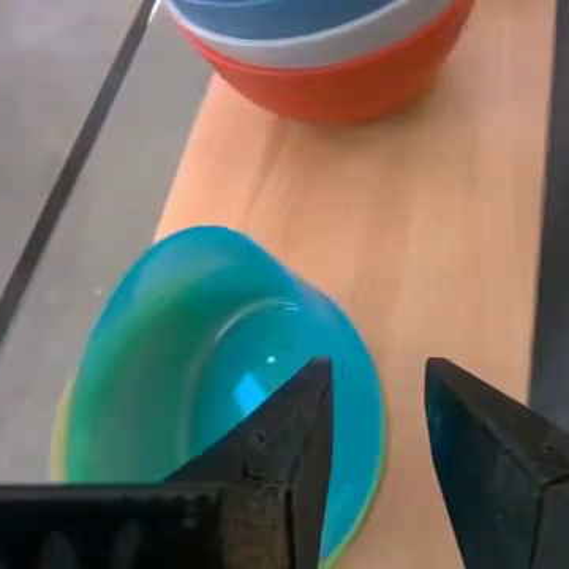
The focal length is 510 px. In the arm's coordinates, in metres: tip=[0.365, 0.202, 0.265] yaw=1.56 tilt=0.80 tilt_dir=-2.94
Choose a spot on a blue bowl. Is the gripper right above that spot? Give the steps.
Blue bowl: at (242, 26)
Going straight down, the gripper lands at: (420, 449)
Gap right in the picture ≈ -0.049 m
Gap up in the picture ≈ 0.141 m
Picture right, in the arm's axes = (cos(yaw), sin(yaw)) = (cos(1.56), sin(1.56)) = (0.011, 1.000)
Picture up, in the arm's axes = (-sin(yaw), cos(yaw)) = (-1.000, 0.011)
Move = gap right · picture right + gap up · picture up = -0.049 · (0.011, 1.000) + 0.141 · (-1.000, 0.011) = (-0.142, -0.047) m
New position = tip + move = (0.365, 0.202) + (-0.142, -0.047) = (0.223, 0.155) m
Length of the move = √((-0.142)² + (-0.047)²) = 0.150 m
Lined up (within 0.02 m)? 0.150 ≥ 0.02, so no
